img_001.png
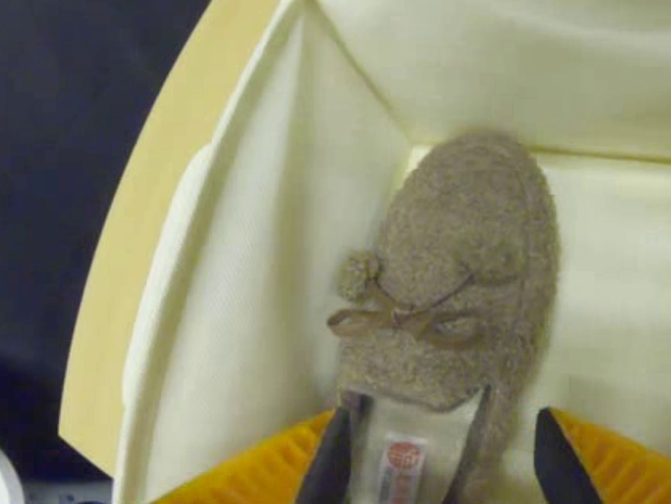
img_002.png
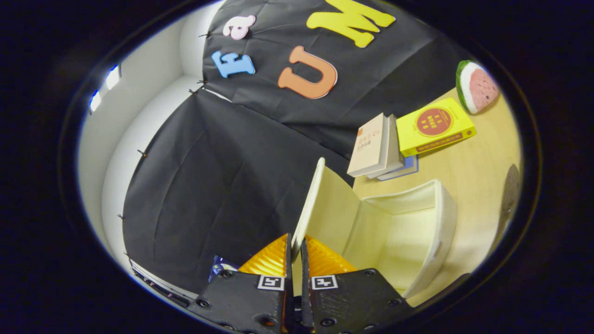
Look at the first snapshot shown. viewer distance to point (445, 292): 7.2 in
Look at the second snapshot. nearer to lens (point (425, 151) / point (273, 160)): Point (425, 151)
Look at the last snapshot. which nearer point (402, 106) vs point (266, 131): Point (402, 106)
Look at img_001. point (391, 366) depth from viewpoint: 7.3 in
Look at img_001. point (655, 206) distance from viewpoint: 8.3 in
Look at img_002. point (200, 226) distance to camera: 31.4 in
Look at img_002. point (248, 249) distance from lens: 33.3 in
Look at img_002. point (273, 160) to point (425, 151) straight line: 34.4 in
